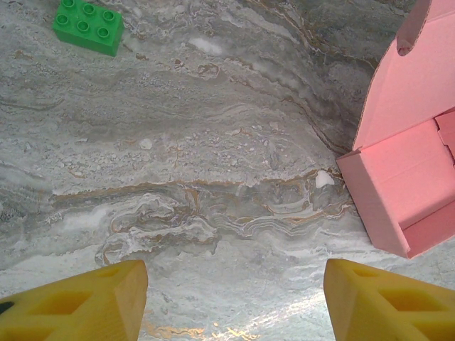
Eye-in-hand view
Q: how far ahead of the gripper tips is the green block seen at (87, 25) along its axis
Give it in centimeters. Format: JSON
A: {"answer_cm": 18.9}
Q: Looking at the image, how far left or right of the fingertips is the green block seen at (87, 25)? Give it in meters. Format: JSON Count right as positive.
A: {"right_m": -0.123}
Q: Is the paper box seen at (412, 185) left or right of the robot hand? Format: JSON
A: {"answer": "right"}
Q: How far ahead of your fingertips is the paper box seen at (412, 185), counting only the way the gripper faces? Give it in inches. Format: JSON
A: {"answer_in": 8.2}
